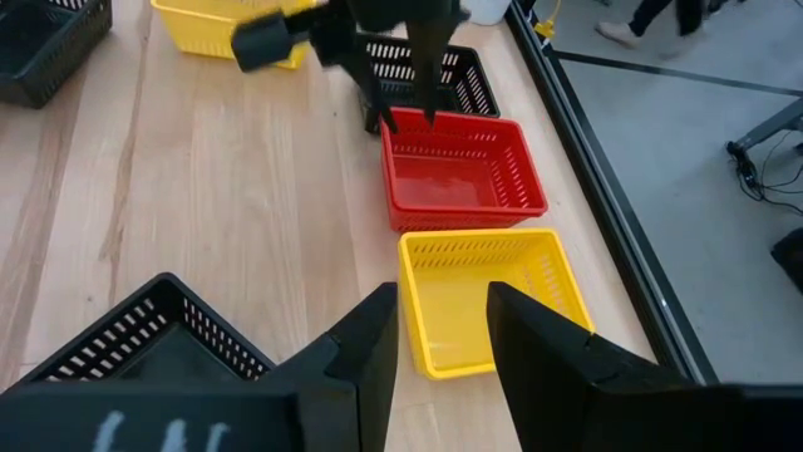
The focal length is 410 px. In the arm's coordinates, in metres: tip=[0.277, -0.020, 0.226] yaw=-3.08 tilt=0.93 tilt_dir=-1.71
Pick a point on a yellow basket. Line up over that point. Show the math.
Yellow basket: at (453, 261)
Where the gripper would land: (335, 410)
Error right in the picture ~ 0.094 m
Error up in the picture ~ 0.127 m
Picture right, in the arm's axes = (cos(yaw), sin(yaw)) = (cos(-3.08), sin(-3.08)) = (-0.998, -0.062)
Picture up, in the arm's axes = (-sin(yaw), cos(yaw)) = (0.062, -0.998)
Move = error right * picture right + error up * picture up = 0.094 * (-0.998, -0.062) + 0.127 * (0.062, -0.998) = (-0.086, -0.133) m
Goal = tip + move = (0.277, -0.020) + (-0.086, -0.133) = (0.191, -0.153) m
Length of the move = sqrt((-0.086)**2 + (-0.133)**2) = 0.158 m
Lined up to begin with (within 0.02 m)? 0.158 >= 0.02, so no
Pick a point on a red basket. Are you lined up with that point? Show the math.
Red basket: at (461, 180)
Where the gripper would land: (335, 410)
Error right in the picture ~ 0.114 m
Error up in the picture ~ 0.233 m
Picture right, in the arm's axes = (cos(yaw), sin(yaw)) = (cos(-3.08), sin(-3.08)) = (-0.998, -0.062)
Picture up, in the arm's axes = (-sin(yaw), cos(yaw)) = (0.062, -0.998)
Move = error right * picture right + error up * picture up = 0.114 * (-0.998, -0.062) + 0.233 * (0.062, -0.998) = (-0.099, -0.240) m
Goal = tip + move = (0.277, -0.020) + (-0.099, -0.240) = (0.178, -0.260) m
Length of the move = sqrt((-0.099)**2 + (-0.240)**2) = 0.260 m
Lined up (within 0.02 m)? 0.260 >= 0.02, so no
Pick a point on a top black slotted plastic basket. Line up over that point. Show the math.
Top black slotted plastic basket: at (163, 340)
Where the gripper would land: (335, 410)
Error right in the picture ~ -0.129 m
Error up in the picture ~ 0.040 m
Picture right, in the arm's axes = (cos(yaw), sin(yaw)) = (cos(-3.08), sin(-3.08)) = (-0.998, -0.062)
Picture up, in the arm's axes = (-sin(yaw), cos(yaw)) = (0.062, -0.998)
Move = error right * picture right + error up * picture up = -0.129 * (-0.998, -0.062) + 0.040 * (0.062, -0.998) = (0.131, -0.032) m
Goal = tip + move = (0.277, -0.020) + (0.131, -0.032) = (0.408, -0.052) m
Length of the move = sqrt(0.131**2 + (-0.032)**2) = 0.135 m
Lined up to begin with (within 0.02 m)? 0.135 >= 0.02, so no
